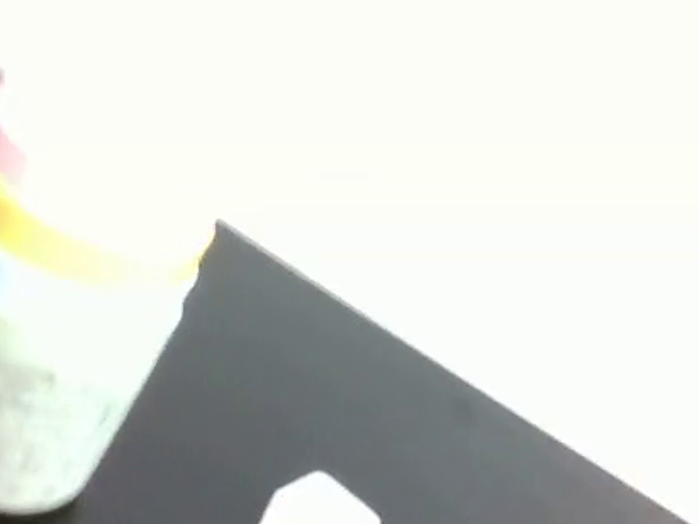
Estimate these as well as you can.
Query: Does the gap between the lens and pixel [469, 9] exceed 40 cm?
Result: Yep.
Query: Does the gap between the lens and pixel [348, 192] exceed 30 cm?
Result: Yep.
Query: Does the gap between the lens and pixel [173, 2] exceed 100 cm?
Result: Nope.
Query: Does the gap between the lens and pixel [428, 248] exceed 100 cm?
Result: Nope.
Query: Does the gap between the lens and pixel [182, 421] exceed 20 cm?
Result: Yep.
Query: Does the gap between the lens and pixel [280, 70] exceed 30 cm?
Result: Yep.
